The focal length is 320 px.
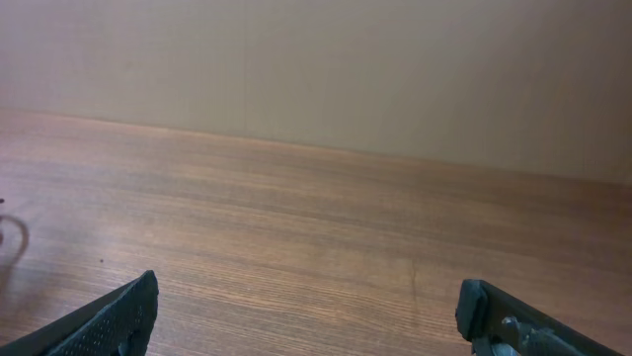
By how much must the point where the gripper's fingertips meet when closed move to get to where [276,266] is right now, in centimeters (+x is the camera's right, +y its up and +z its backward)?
(-3.8, -6.0, -24.6)

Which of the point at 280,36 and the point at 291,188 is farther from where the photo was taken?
the point at 280,36

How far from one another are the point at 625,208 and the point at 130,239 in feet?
2.380

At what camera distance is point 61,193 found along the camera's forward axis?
0.424m

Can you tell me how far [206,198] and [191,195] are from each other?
0.024 metres

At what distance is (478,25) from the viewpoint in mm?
511

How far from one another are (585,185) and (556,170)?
50mm

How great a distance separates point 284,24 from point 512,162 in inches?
19.31

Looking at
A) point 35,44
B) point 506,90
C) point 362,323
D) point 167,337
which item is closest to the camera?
point 167,337

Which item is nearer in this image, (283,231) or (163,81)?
(283,231)

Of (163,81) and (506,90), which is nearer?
(506,90)

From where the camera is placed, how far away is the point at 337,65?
565 mm

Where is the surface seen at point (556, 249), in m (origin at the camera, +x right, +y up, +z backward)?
(0.310, -0.092, -0.403)

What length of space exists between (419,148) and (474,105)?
0.121m

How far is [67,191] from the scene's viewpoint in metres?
0.430

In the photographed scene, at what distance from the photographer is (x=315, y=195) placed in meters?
0.473

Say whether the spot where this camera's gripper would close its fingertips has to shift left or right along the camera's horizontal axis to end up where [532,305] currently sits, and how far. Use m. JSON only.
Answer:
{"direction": "right", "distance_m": 0.222}

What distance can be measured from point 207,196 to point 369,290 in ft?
0.838

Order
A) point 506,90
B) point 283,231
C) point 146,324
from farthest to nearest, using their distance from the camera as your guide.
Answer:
point 506,90 > point 283,231 > point 146,324

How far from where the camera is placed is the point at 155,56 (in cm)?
59.7

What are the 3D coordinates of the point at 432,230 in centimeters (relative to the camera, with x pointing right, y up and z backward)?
(15.6, -7.0, -41.8)

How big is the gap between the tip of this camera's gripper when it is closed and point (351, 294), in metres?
0.237

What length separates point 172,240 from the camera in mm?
362

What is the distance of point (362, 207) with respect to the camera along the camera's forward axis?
0.453 metres

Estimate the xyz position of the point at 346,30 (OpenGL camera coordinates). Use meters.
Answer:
(0.056, 0.247, -0.538)

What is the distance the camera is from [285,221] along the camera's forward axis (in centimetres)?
41.1

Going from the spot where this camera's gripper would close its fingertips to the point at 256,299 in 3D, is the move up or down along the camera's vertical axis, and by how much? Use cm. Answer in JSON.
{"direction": "down", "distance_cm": 8.0}
